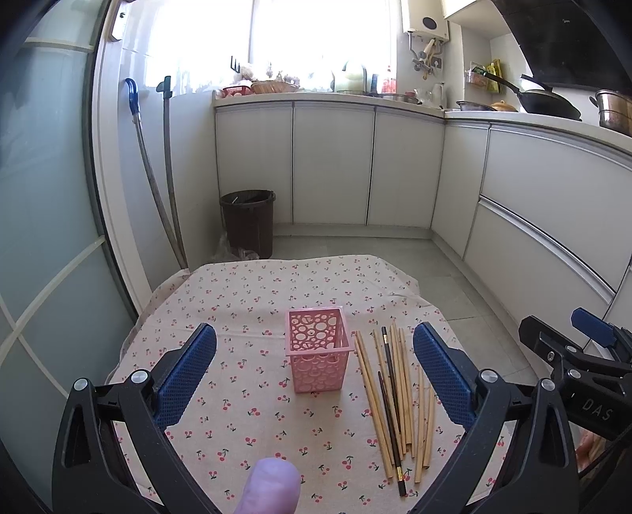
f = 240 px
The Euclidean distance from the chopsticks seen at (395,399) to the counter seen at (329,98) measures one hundred eighteen centimetres.
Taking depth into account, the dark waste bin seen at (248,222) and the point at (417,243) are ninety-four centimetres apart.
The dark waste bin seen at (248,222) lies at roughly ninety-nine centimetres from the camera.
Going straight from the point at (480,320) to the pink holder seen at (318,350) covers eighty-three centimetres.
